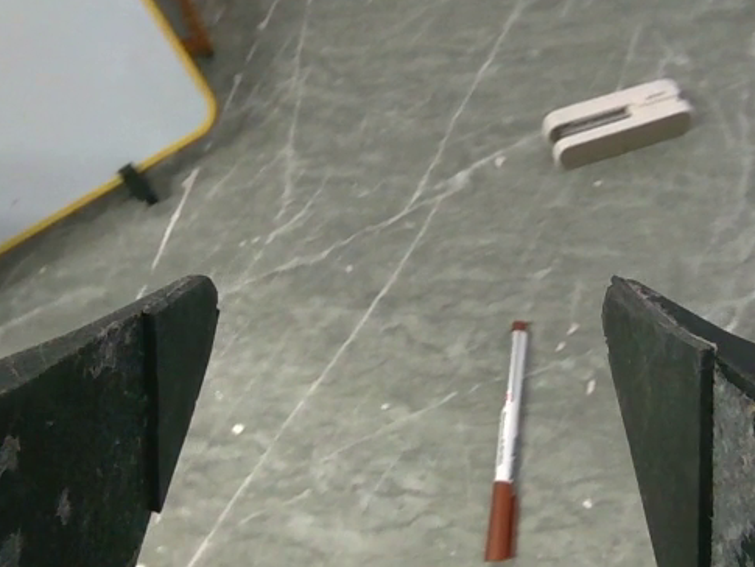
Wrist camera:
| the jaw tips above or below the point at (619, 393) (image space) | above |
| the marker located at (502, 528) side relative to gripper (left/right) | right |
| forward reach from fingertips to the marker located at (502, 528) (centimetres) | 2.2 |
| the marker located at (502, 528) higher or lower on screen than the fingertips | lower |
